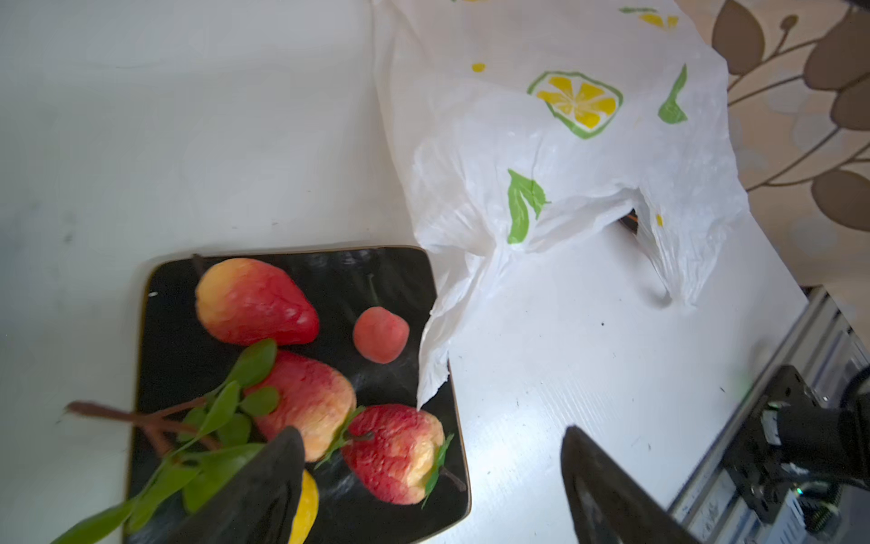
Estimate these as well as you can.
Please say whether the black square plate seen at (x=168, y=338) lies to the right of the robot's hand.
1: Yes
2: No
2
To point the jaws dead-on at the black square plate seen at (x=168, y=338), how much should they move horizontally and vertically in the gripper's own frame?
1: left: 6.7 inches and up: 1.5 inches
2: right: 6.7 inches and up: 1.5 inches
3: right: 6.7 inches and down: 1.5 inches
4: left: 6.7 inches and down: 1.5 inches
4
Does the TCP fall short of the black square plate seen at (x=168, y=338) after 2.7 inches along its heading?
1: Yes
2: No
1
